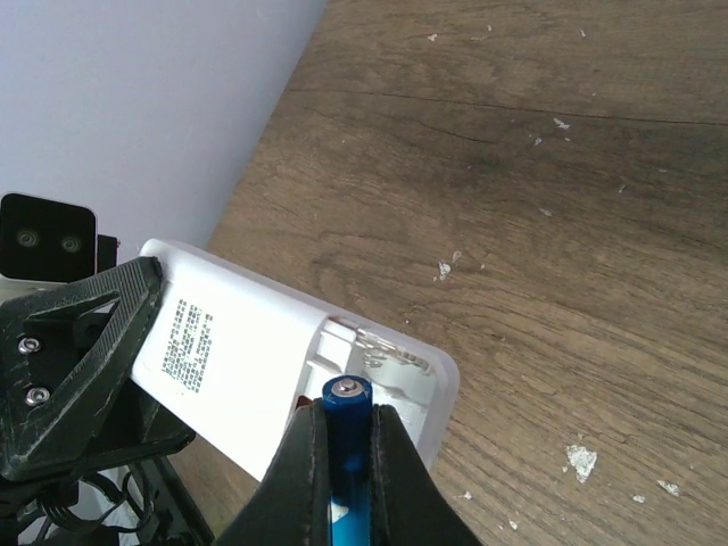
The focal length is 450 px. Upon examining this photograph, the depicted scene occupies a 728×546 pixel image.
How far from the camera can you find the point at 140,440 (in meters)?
0.18

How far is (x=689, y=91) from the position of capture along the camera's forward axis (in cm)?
28.3

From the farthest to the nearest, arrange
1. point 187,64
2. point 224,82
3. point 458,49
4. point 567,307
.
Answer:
point 224,82 > point 187,64 > point 458,49 > point 567,307

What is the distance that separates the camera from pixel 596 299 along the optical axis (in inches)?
11.09

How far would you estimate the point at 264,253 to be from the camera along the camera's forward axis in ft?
1.67

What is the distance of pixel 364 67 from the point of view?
49.5cm

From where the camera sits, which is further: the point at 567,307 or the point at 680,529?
the point at 567,307

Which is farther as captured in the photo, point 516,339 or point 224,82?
point 224,82

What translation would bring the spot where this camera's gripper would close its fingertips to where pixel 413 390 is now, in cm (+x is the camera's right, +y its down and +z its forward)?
(1.1, -0.6, 1.2)

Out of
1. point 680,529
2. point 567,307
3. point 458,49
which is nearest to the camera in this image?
point 680,529

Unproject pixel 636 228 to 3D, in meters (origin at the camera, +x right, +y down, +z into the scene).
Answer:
(0.174, -0.029, 0.279)

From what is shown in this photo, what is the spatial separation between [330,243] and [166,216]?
0.951 ft

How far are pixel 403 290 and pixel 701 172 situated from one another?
21.7cm

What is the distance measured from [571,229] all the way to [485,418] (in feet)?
0.47

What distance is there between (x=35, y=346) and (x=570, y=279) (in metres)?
0.29

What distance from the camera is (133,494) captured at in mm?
521

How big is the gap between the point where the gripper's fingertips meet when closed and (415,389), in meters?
0.02

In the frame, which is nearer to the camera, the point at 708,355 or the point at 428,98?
the point at 708,355

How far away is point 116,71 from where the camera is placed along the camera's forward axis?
0.51 m

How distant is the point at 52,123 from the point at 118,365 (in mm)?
467

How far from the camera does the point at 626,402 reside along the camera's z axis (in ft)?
0.84

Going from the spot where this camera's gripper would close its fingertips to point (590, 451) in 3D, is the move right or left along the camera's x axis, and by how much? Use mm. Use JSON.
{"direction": "right", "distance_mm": 134}

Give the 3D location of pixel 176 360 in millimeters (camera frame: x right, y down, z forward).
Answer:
(-60, 28, 144)

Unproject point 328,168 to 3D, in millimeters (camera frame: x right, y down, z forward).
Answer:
(-37, -113, 482)

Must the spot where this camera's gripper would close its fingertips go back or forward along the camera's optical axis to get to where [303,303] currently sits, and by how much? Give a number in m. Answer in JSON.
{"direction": "forward", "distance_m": 0.030}

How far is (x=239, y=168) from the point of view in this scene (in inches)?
25.68

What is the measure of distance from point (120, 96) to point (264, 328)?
0.52m
